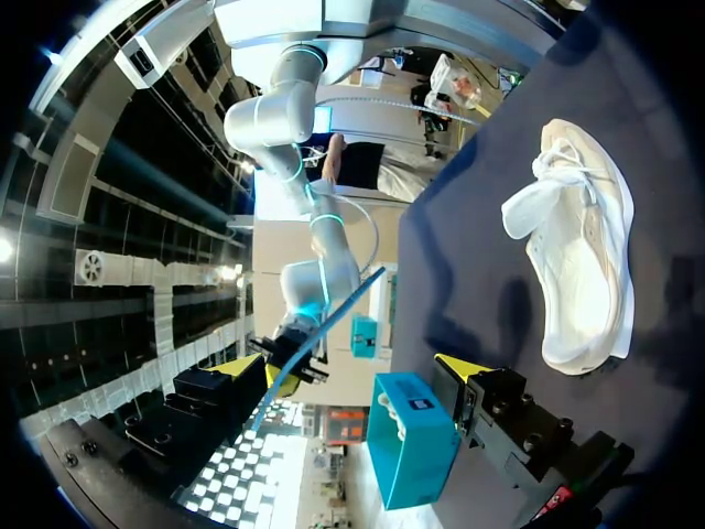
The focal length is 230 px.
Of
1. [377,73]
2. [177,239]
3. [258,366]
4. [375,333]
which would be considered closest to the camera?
[258,366]

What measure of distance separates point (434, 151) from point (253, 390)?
8.990 ft

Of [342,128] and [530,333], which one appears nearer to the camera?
[530,333]

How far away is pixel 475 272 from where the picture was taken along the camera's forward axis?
1.466 ft

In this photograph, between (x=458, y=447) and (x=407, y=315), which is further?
(x=407, y=315)

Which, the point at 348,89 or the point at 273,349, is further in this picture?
the point at 348,89

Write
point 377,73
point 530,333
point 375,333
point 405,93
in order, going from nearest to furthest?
point 530,333
point 375,333
point 377,73
point 405,93

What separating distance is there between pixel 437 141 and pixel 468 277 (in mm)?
2421

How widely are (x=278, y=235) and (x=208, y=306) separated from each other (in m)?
4.330

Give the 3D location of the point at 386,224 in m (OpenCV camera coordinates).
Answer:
(0.357, -0.457, 2.278)

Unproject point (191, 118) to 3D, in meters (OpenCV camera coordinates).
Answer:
(-3.273, -3.118, 3.177)

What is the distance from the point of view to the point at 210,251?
5.075 metres

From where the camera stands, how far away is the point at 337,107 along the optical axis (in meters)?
2.201

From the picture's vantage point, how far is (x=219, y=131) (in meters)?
4.210

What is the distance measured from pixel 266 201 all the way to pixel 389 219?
1213 millimetres

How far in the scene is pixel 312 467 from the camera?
16.173 feet

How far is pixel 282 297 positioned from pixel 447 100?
2.723 meters

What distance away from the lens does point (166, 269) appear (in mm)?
3562

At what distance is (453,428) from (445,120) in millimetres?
2629

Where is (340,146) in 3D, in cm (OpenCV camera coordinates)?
(-6.5, -85.7, 144.9)

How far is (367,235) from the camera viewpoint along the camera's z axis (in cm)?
227.4

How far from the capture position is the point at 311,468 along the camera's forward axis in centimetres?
489.2

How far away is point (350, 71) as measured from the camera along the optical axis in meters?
0.470
